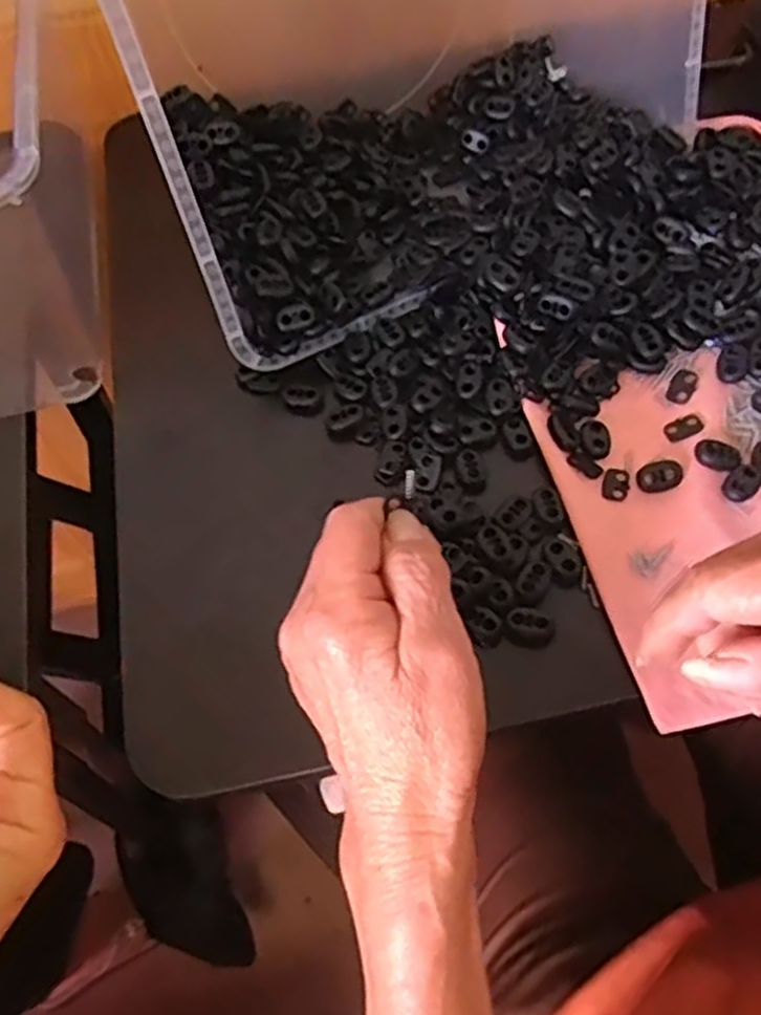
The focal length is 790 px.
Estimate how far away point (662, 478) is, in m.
0.384
